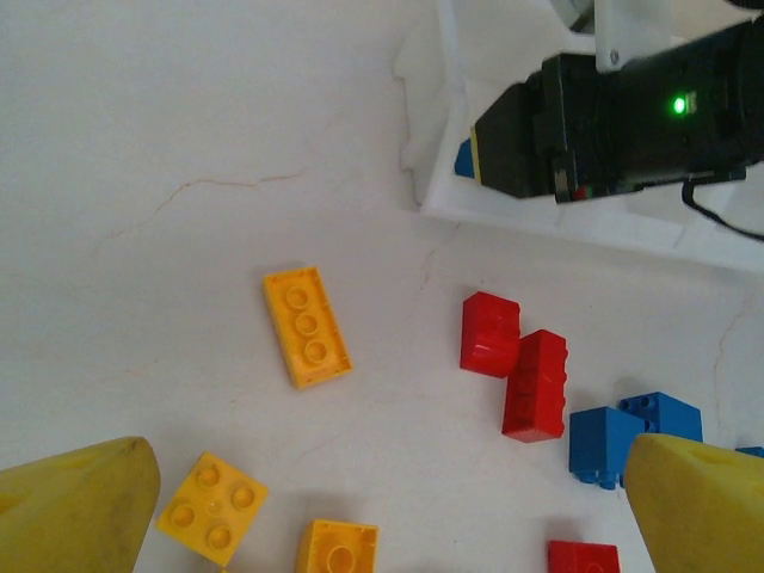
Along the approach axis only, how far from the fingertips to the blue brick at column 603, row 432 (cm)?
14.8 centimeters
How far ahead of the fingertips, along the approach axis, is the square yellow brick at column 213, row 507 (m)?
0.057 meters
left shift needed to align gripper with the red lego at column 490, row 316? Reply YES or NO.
NO
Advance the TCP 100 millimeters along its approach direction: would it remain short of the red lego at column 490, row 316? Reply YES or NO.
YES
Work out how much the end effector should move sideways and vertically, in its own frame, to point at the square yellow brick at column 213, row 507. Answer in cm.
6.9 centimeters to the left, then 8.6 centimeters down
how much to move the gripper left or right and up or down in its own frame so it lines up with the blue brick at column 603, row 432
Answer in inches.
5.2 inches to the right, then 5.1 inches down
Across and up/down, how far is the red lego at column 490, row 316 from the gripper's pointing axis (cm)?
6.4 centimeters to the right, then 7.3 centimeters down
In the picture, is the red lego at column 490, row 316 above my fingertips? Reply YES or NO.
YES
